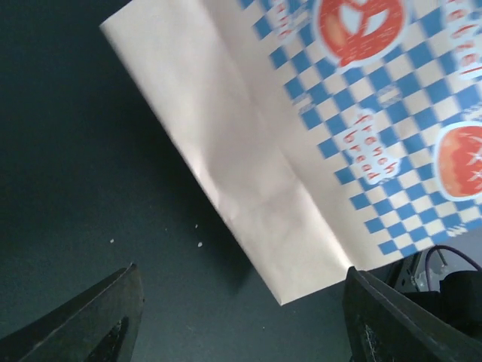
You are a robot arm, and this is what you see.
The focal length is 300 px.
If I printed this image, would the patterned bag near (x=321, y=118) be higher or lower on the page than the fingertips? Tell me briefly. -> In the image, the patterned bag near (x=321, y=118) appears higher than the fingertips.
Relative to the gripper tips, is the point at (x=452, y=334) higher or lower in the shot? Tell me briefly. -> The point at (x=452, y=334) is lower in the shot.
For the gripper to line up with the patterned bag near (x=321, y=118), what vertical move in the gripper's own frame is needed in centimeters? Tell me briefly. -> Go 2.7 centimeters up.
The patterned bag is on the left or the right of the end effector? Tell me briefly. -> I'm going with right.
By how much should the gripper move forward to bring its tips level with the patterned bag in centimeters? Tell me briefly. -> Close to 11.7 centimeters.
